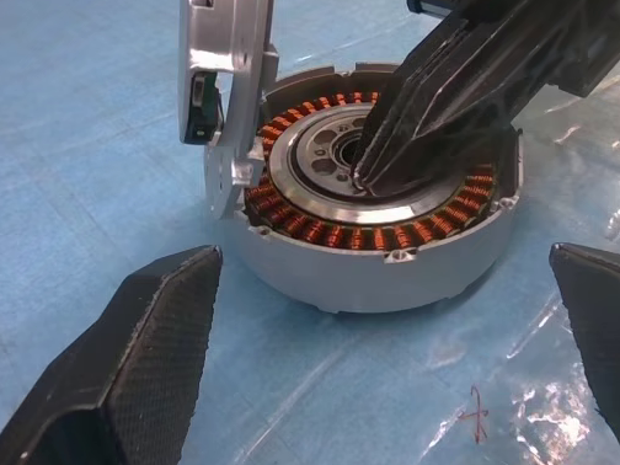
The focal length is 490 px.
Question: How far is the surface at column 95, row 92 from where the picture was taken? Tell me briefly.
Answer: I'd say 252 mm.

Question: Kindly provide the distance between the surface at column 90, row 283 and the surface at column 490, row 113. Tell me briefly.
Answer: About 135 mm.

Question: How far is the surface at column 385, row 115 from me, looking through this camera? Tell me briefly.
Answer: I'd say 135 mm.

Question: Say the depth of the surface at column 490, row 113. Tell me briefly.
Answer: About 127 mm.

Question: Please tell me whether the surface at column 361, row 217 or the surface at column 90, row 283 is farther from the camera. Tell me briefly.
Answer: The surface at column 90, row 283 is further.

Question: How far into the scene is the surface at column 314, row 261, counting from the camera? Tell me briefly.
Answer: The surface at column 314, row 261 sits about 124 mm away.

